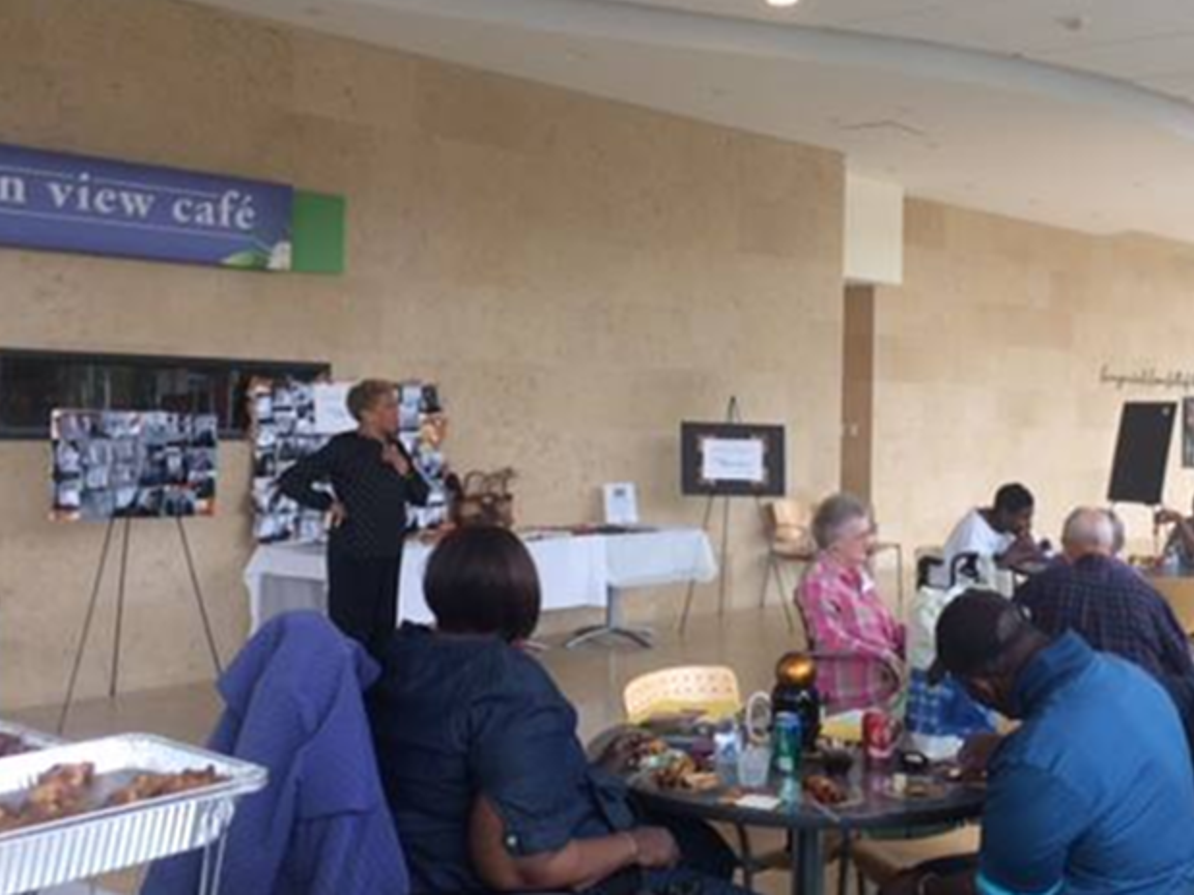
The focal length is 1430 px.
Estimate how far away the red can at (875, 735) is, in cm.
318.8
